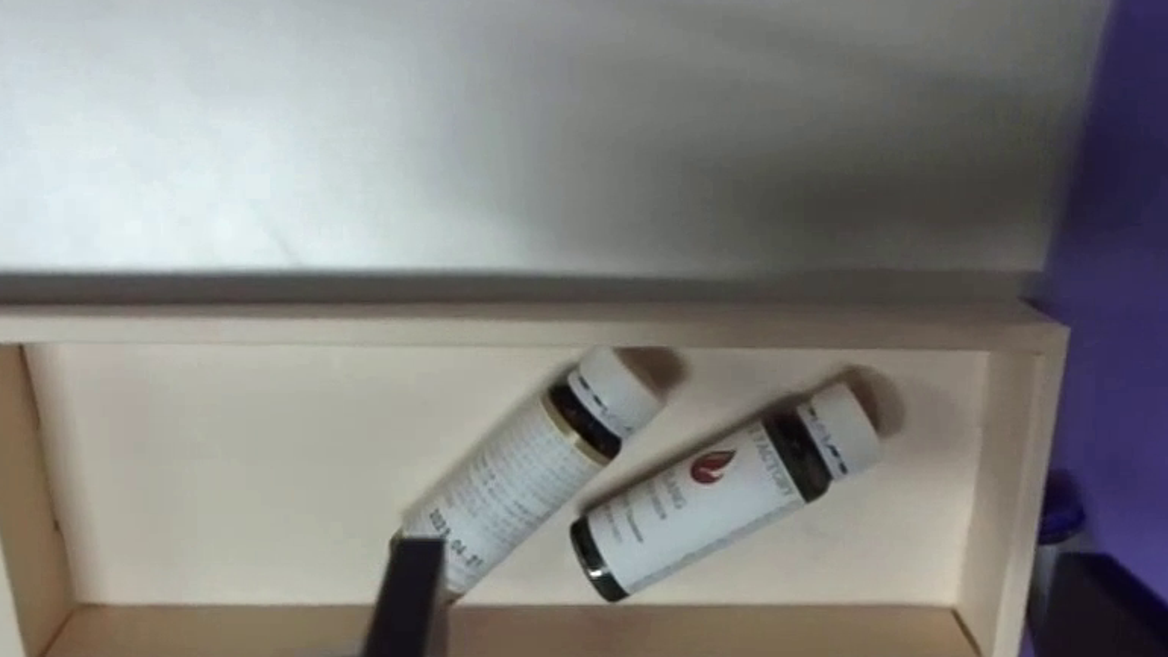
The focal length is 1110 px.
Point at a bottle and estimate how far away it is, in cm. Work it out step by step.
Location: (769, 466)
Endpoints: (582, 565), (868, 416)
Span in pixels = sqrt((868 - 582)**2 + (565 - 416)**2) = 322 px
Actual span ~ 7.8 cm
Depth = focal length * actual span / span in pixels = 1110 * 7.8 / 322 = 26.9 cm
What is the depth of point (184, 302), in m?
0.276
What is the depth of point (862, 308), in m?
0.270
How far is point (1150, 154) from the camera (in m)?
0.262
